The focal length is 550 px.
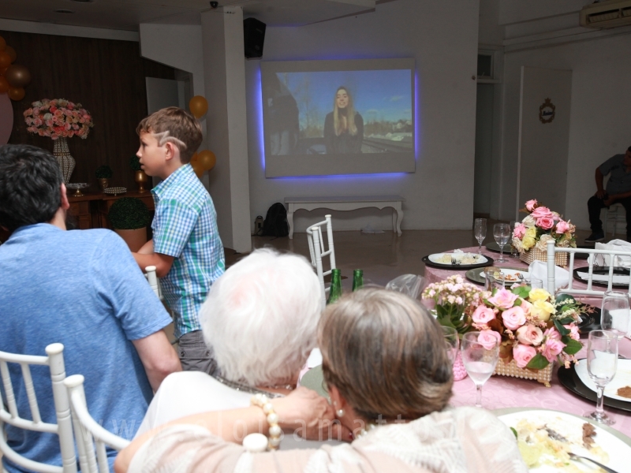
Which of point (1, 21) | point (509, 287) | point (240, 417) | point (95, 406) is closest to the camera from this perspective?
point (240, 417)

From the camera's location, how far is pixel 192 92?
7.03 meters

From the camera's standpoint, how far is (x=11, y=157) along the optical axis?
1.33m

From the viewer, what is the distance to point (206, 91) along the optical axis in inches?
265

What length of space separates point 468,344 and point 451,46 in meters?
7.27

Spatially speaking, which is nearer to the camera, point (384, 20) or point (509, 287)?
point (509, 287)

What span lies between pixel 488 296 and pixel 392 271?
4089 mm

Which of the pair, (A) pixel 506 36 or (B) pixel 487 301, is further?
(A) pixel 506 36

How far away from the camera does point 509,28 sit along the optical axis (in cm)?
835

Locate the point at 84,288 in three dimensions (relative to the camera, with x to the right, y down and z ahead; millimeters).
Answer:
(-530, 121, 1250)

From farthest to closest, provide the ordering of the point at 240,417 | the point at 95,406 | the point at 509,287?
the point at 509,287 → the point at 95,406 → the point at 240,417

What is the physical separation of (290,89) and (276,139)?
0.72 m

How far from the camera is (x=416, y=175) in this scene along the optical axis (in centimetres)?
805

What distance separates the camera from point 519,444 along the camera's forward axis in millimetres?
1121

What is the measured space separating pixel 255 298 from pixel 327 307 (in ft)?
0.55

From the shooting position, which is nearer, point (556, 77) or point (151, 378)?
point (151, 378)

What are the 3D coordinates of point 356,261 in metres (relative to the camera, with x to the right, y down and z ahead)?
(0.46, 0.28, 6.08)

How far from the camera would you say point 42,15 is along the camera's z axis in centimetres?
589

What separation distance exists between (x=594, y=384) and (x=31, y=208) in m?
1.48

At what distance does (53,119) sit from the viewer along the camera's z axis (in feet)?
17.3

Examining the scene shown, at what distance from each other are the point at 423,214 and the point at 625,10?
354 centimetres

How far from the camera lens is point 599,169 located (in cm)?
708

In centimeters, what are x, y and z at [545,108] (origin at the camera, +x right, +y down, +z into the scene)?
(323, -180, 767)
